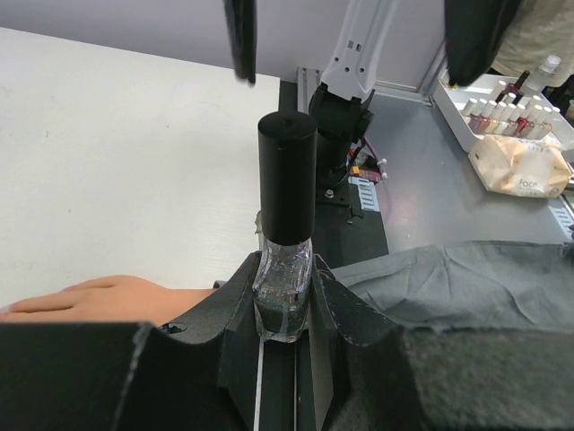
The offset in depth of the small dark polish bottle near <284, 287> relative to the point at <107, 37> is -61 cm.
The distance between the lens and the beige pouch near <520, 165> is 60 cm.
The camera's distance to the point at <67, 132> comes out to 53 cm.
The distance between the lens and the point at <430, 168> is 64 cm.
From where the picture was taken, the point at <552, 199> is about 64 cm away.
